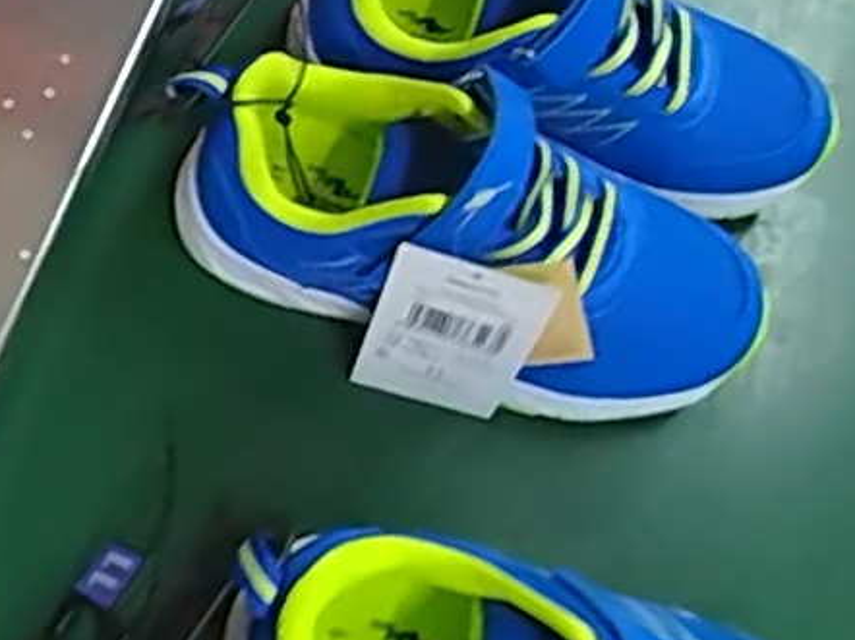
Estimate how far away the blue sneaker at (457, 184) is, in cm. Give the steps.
Opposite edges: (165, 86), (755, 347)
True size across the line of sight ≈ 20.7 cm
Apparent size = √((755 - 165)² + (347 - 86)²) = 645 px
Focal length ≈ 1150 px
Distance = focal length × true size / apparent size = 1150 × 20.7 / 645 = 36.9 cm
